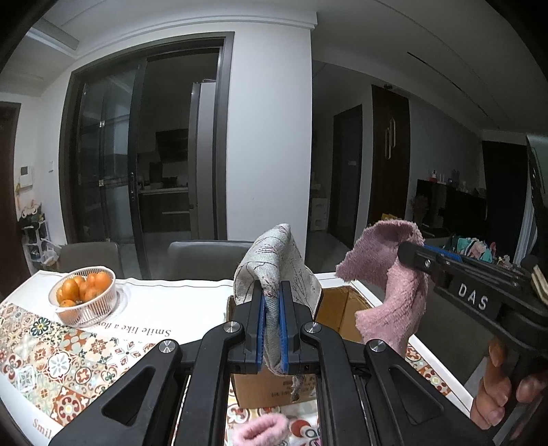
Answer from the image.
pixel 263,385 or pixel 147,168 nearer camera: pixel 263,385
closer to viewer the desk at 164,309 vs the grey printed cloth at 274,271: grey printed cloth
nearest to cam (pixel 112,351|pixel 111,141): pixel 112,351
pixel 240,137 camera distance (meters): 1.28
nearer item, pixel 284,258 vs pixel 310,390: pixel 284,258
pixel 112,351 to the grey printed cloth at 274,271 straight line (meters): 0.47
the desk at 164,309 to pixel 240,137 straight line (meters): 1.15
